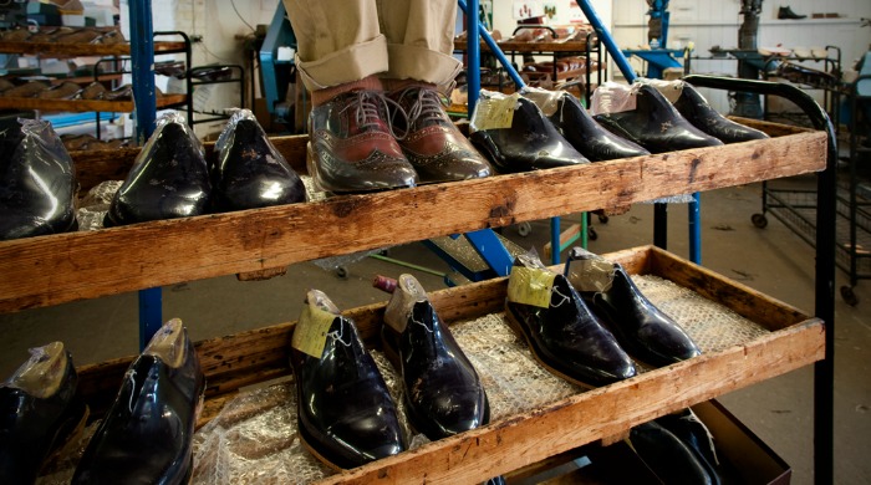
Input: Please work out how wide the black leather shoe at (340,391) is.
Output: Roughly 12.0 cm.
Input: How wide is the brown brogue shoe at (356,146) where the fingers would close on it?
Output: I'd estimate 11.9 cm.
